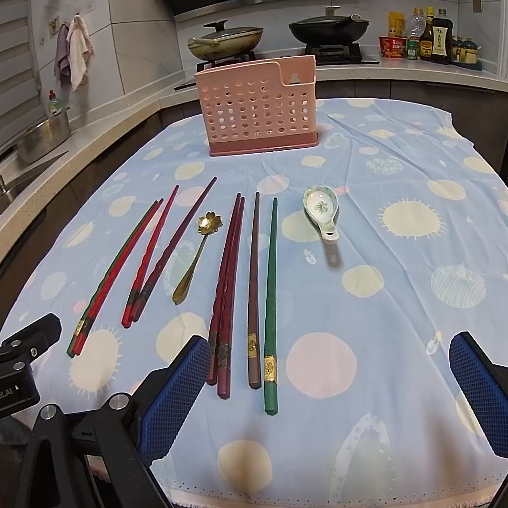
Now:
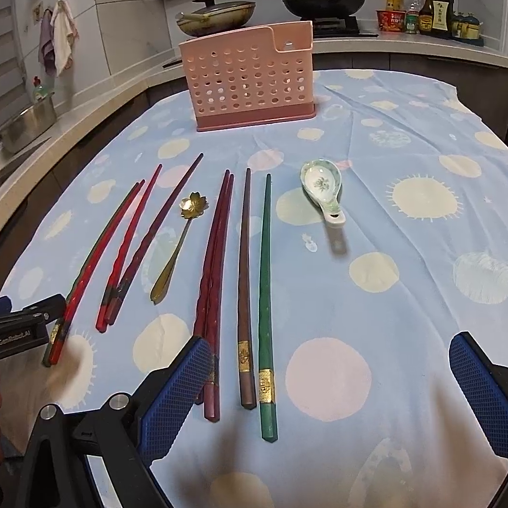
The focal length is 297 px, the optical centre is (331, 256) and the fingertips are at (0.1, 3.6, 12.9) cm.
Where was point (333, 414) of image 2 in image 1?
[325, 393]
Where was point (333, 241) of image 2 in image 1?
[329, 255]
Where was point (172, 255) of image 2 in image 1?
[191, 265]
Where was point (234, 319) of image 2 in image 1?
[245, 316]
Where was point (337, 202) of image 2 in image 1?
[334, 223]
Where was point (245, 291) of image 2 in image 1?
[254, 294]
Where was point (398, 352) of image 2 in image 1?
[381, 345]
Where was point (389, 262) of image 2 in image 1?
[377, 273]
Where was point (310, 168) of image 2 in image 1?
[311, 193]
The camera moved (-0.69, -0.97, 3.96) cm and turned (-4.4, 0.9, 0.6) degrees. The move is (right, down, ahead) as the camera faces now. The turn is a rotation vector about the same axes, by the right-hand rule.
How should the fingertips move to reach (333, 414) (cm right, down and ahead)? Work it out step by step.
Match in image 1: (325, 393)
Lens distortion: too large to triangulate
Depth ≈ 13.8 cm
Right of the camera ≈ 0.1 cm
Down from the camera ≈ 8.1 cm
Offset = (right, down, depth) − fingertips = (0.1, 8.1, 13.8) − (0.1, 3.6, 12.9) = (0.0, 4.5, 0.9) cm
If I closed now, would that point be between the fingertips? no
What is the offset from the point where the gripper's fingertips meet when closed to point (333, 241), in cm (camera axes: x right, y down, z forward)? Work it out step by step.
Match in image 1: (329, 255)
Lens distortion: small
Without the rotation = (329, 255) rotated by (4.4, -0.9, -0.6) degrees = (324, 232)
Parallax in x = 324 − 333 = -9 px, too small to triangulate
Depth ≈ 22.2 cm
Right of the camera = (x − centre x) × depth ÷ focal length = (333 − 331) × 22.2 ÷ 297 = 0.1 cm
Down from the camera = (y − centre y) × depth ÷ focal length = (241 − 256) × 22.2 ÷ 297 = -1.1 cm
Offset = (right, down, depth) − fingertips = (0.1, -1.1, 22.2) − (0.1, 3.6, 12.9) = (0.0, -4.7, 9.3) cm
If I closed now, would that point be between the fingertips? no
